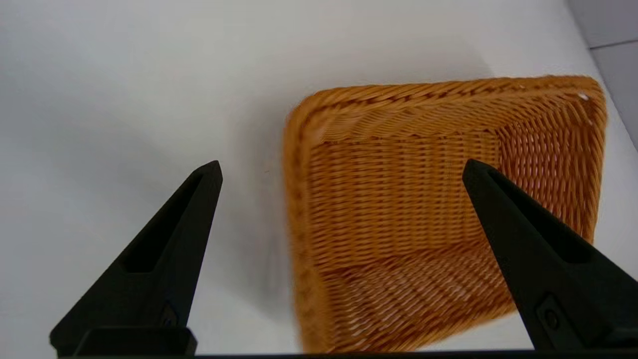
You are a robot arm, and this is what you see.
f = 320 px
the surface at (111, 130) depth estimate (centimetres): 22.3
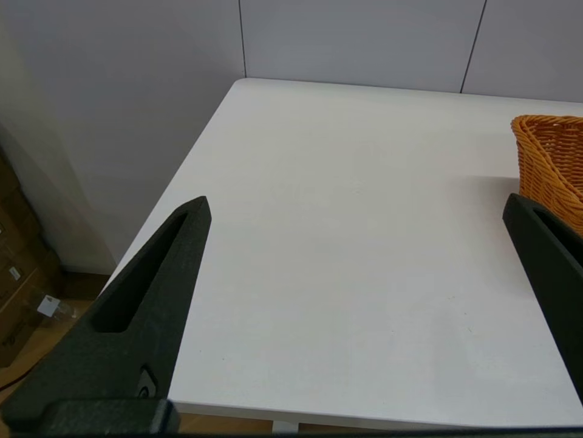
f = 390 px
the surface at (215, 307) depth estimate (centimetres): 34.8
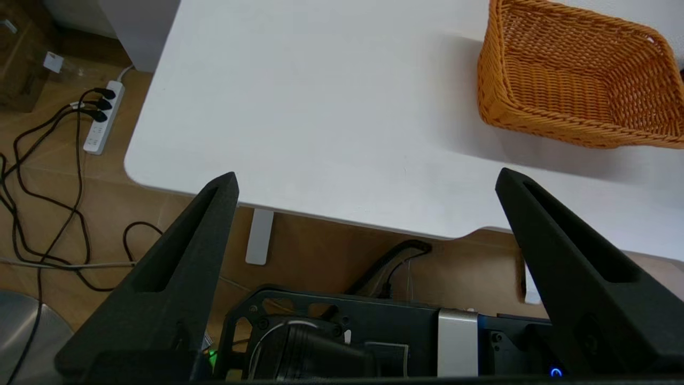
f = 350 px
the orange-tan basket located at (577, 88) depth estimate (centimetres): 53.3
